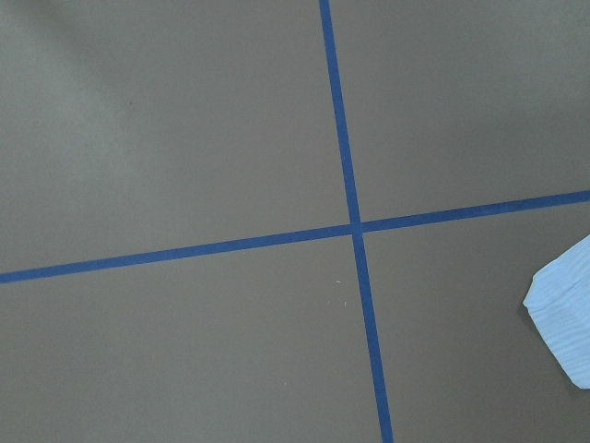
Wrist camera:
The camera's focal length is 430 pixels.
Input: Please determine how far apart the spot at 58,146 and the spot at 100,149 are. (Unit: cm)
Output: They're about 4.7 cm apart.
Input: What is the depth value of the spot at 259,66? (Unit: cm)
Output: The depth is 43.3 cm.
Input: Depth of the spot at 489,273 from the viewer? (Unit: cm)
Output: 38.8 cm, roughly.
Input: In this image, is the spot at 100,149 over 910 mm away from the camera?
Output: No.
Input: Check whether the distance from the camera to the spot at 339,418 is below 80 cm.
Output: Yes.
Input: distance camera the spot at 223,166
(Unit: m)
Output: Estimated at 0.423 m.
